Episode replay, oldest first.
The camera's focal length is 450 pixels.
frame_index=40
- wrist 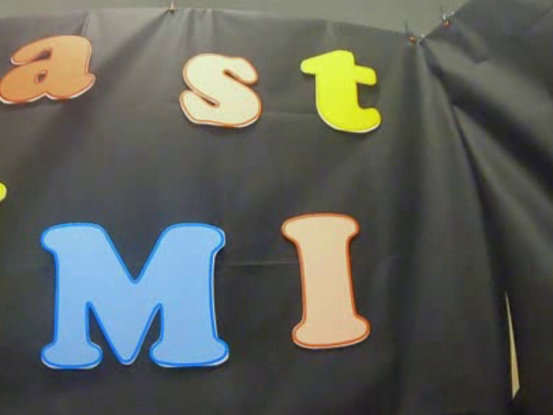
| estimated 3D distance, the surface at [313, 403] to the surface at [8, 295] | 62.7 cm |
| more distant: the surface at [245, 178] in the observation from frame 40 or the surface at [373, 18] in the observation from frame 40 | the surface at [373, 18] in the observation from frame 40 |
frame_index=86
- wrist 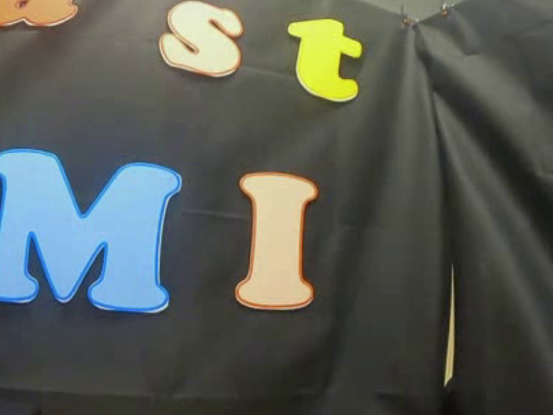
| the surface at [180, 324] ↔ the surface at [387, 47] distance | 99.1 cm |
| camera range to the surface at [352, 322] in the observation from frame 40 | 82.2 cm |
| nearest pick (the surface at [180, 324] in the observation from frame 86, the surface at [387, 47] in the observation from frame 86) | the surface at [180, 324] in the observation from frame 86 |
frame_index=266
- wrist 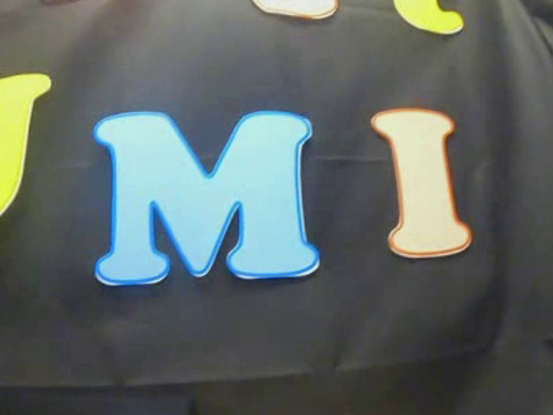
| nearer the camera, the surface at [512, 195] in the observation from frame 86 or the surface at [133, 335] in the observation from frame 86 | the surface at [133, 335] in the observation from frame 86 |
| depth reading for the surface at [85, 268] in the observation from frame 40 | 74.9 cm |
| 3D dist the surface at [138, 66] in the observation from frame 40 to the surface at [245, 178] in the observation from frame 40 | 42.3 cm |
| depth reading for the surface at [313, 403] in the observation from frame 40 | 73.9 cm |
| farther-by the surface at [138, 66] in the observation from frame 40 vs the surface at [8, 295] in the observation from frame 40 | 28.0 cm |
